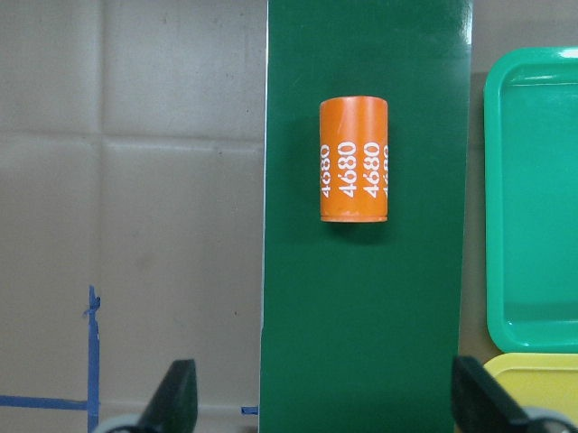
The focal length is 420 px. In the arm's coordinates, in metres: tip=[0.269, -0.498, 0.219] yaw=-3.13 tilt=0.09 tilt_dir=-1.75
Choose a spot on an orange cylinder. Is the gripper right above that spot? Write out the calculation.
Orange cylinder: at (352, 121)
Spot straight below the gripper: (305, 293)
Gap right in the image ≈ 0.031 m
Gap up in the image ≈ 0.119 m
Image right, in the arm's axes = (cos(yaw), sin(yaw)) = (cos(-3.13), sin(-3.13)) = (-1.000, -0.012)
Image up, in the arm's axes = (-sin(yaw), cos(yaw)) = (0.012, -1.000)
Move = gap right × image right + gap up × image up = 0.031 × (-1.000, -0.012) + 0.119 × (0.012, -1.000) = (-0.030, -0.119) m
New position = tip + move = (0.269, -0.498) + (-0.030, -0.119) = (0.239, -0.617) m
Length of the move = √((-0.030)² + (-0.119)²) = 0.123 m
Lined up (within 0.02 m)? 0.123 ≥ 0.02, so no
